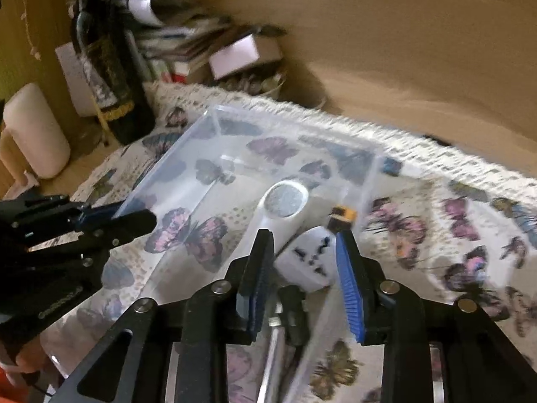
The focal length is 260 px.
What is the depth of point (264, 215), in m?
0.193
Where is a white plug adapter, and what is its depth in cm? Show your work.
Pixel: (309, 262)
Edge pixels: (293, 239), (331, 284)
Size in the image = sqrt((331 - 293)^2 + (284 - 239)^2) = 59 px
Physical size ≈ 3.8 cm
Distance from the camera = focal length * physical size / size in the image = 260 * 3.8 / 59 = 16.7 cm
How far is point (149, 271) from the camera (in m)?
0.190
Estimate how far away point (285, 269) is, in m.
0.168
